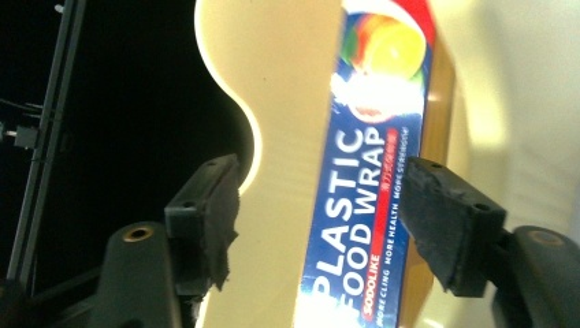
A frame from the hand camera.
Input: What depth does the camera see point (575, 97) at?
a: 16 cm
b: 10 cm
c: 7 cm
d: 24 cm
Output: a
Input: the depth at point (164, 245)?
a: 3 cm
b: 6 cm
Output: b
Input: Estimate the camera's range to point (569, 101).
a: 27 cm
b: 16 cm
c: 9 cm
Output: b
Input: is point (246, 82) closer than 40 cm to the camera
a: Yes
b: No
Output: a
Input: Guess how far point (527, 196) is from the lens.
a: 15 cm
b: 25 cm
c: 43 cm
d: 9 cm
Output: a
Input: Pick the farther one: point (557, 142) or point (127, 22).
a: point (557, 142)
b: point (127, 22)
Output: b
